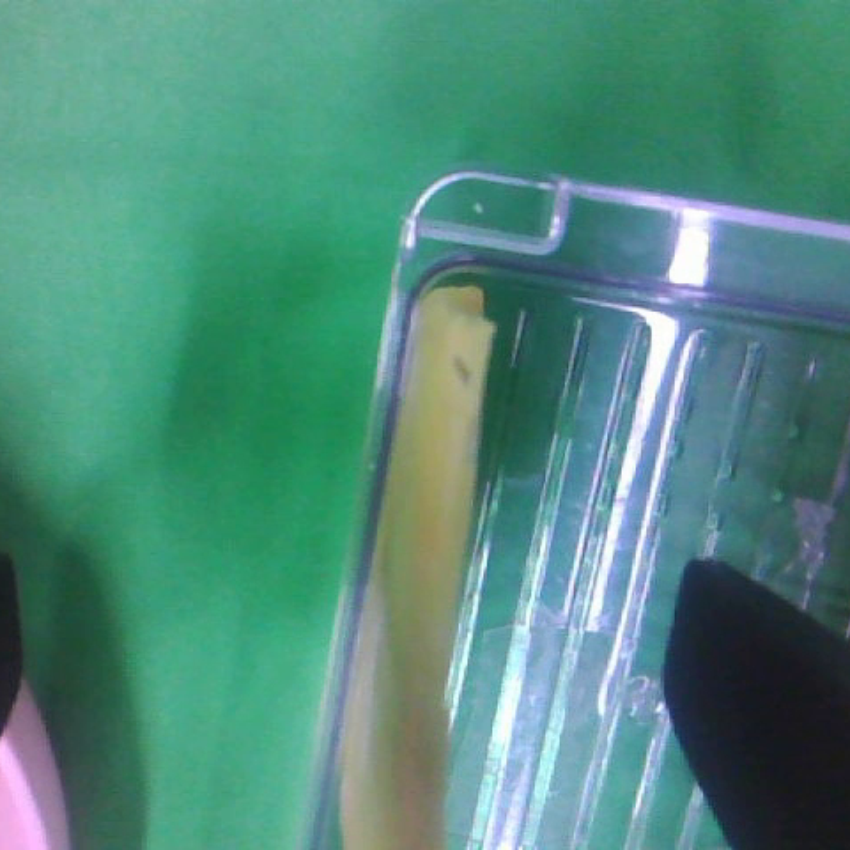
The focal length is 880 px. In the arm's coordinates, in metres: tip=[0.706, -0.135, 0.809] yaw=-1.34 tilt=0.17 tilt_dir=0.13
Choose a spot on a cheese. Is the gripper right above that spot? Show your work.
Cheese: pixel (424, 567)
Where the gripper would land: (350, 623)
Offset right in the image ~ 0.008 m
Offset up in the image ~ 0.015 m
Image right, in the arm's axes = (cos(yaw), sin(yaw)) = (cos(-1.34), sin(-1.34)) = (0.229, -0.973)
Image up, in the arm's axes = (-sin(yaw), cos(yaw)) = (0.973, 0.229)
Move = offset right * image right + offset up * image up = 0.008 * (0.229, -0.973) + 0.015 * (0.973, 0.229) = (0.016, -0.004) m
Goal = tip + move = (0.706, -0.135) + (0.016, -0.004) = (0.722, -0.139) m
Length of the move = sqrt(0.016**2 + (-0.004)**2) = 0.016 m
Lined up (within 0.02 m)? 0.016 < 0.02, so yes
